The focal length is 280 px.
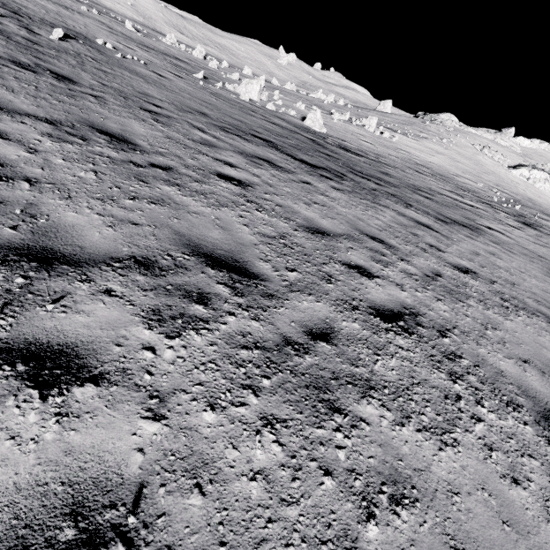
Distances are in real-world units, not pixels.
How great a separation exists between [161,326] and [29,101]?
19.5 ft

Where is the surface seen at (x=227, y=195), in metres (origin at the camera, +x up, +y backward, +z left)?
(1.45, -5.12, 0.87)

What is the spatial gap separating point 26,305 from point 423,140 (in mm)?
47800

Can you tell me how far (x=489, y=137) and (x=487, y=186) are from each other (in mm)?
41622

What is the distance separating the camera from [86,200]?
134 inches

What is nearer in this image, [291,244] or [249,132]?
[291,244]

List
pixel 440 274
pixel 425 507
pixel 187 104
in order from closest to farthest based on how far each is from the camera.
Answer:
pixel 425 507 → pixel 440 274 → pixel 187 104

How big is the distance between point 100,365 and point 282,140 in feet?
39.7

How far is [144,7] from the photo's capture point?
65.4m

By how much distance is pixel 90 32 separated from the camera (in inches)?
672

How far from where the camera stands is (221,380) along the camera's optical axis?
86.2 inches

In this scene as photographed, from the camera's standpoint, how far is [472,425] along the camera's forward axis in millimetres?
2815

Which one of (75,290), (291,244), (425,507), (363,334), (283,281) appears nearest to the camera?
(425,507)

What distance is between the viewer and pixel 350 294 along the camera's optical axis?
395 cm

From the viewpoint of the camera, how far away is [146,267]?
2.87m

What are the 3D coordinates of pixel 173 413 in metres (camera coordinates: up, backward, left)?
(-0.92, -1.87, 0.67)

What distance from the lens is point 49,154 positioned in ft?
13.0

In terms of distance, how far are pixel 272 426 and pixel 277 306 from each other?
1.33 m

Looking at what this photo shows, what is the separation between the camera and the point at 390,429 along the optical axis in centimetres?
241

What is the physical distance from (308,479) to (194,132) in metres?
8.27

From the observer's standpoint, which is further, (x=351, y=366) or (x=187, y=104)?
(x=187, y=104)

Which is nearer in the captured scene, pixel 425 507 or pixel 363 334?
pixel 425 507

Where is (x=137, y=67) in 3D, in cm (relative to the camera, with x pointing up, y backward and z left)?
(974, -1313, 647)
